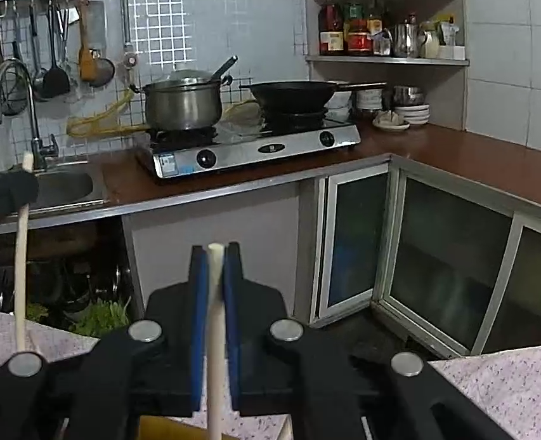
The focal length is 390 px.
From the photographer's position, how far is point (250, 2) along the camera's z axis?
1466mm

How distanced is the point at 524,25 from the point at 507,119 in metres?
0.402

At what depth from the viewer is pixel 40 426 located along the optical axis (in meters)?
0.058

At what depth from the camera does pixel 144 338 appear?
80mm

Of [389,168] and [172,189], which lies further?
[389,168]

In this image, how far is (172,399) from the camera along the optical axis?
7.2 cm

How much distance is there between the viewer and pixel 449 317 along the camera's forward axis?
4.195 ft

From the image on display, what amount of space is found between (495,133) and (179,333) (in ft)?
5.799

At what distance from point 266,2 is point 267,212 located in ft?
3.091

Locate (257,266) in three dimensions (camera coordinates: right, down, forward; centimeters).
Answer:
(-4.0, 15.5, 130.2)

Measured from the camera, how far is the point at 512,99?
1358 millimetres

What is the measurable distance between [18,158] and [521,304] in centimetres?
177.6

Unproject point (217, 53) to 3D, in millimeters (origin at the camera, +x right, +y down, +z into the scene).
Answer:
(-205, -677, 1478)

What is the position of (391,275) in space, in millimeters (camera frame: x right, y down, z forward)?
(488, 234, 1514)

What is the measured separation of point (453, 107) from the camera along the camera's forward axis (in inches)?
64.32

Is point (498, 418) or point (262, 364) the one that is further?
point (498, 418)

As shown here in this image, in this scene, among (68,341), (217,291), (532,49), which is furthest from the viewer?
(532,49)

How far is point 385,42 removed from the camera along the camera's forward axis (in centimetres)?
148.4

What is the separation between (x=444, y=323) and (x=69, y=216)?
1276 mm

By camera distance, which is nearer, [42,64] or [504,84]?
[42,64]

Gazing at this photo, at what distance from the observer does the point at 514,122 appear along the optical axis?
138.5 centimetres

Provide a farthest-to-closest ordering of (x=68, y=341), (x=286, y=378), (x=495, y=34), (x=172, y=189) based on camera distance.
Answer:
(x=495, y=34), (x=172, y=189), (x=68, y=341), (x=286, y=378)

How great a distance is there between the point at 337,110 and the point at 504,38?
0.820 meters
